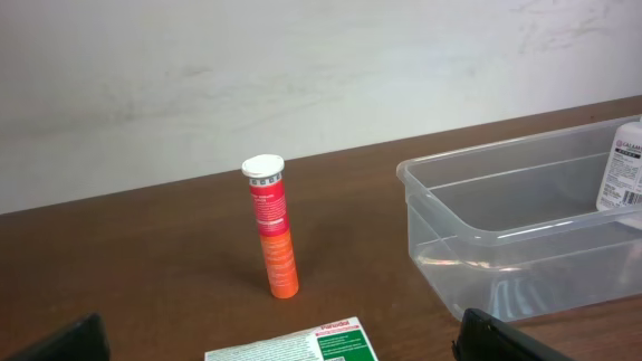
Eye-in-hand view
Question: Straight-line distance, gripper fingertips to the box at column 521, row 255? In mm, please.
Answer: 217

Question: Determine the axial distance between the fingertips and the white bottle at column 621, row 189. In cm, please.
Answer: 25.7

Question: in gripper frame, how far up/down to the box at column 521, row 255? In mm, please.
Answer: 67 down

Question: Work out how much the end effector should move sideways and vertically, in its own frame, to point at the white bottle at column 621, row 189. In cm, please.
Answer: 33.4 to the right and 7.4 down

